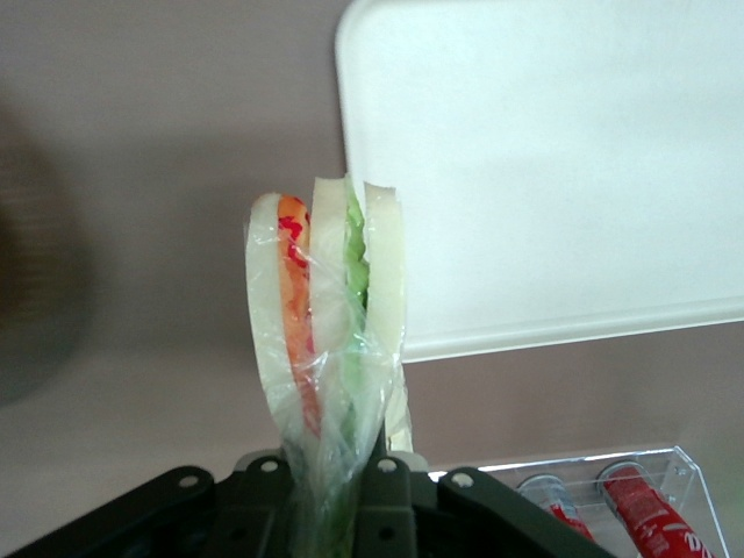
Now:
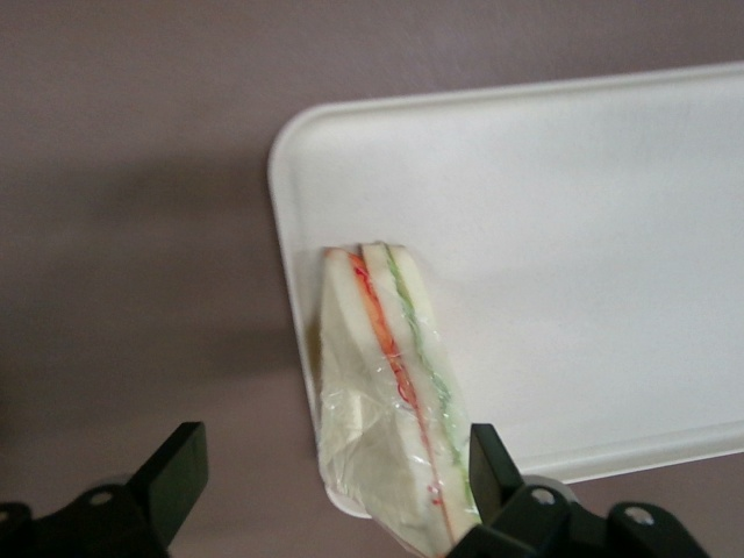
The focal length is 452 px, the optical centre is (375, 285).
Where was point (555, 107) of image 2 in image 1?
out of view
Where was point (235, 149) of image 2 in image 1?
[305, 29]
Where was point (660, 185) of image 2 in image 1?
[658, 74]
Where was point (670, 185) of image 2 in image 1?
[666, 75]
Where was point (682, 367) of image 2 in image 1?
[668, 245]
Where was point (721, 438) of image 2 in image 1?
[696, 312]
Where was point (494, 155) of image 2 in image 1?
[518, 42]
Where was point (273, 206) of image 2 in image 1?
[334, 81]
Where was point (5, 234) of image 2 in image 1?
[119, 97]
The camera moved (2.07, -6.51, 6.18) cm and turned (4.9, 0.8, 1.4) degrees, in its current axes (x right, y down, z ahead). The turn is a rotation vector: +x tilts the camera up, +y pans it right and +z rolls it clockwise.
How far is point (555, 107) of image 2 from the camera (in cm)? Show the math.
Match in image 1: out of view, so can't triangulate
Depth by eye ≈ 24.3 cm
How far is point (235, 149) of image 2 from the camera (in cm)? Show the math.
Match in image 1: (305, 29)
Lens distortion: small
Corrected for the turn = (305, 29) rotated by (-4.9, -0.8, -1.4) degrees = (296, 79)
Shift in y = 79 − 149 = -70 px
Pixels from centre = 79 − 285 = -206 px
Depth = (focal length × move down − pixels from centre × move ahead) ÷ shift = (452 × (-6.51) − (-206) × 6.18) ÷ (-70) = (-2942.52 − (-1273.08)) ÷ (-70) = -1669.44 ÷ (-70) = 23.8 cm
